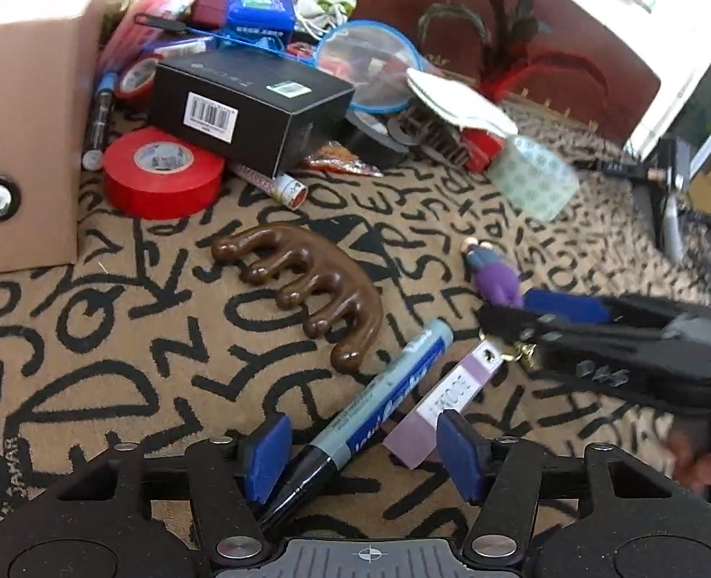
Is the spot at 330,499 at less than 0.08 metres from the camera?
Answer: No
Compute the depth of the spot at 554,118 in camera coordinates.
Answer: Maybe 74.3 centimetres.
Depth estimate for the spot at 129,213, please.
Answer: Looks like 20.9 centimetres.
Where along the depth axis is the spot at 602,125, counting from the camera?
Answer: The depth is 84.0 centimetres.
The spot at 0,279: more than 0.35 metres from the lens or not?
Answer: No
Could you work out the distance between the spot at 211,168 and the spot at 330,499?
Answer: That's roughly 18.4 centimetres.
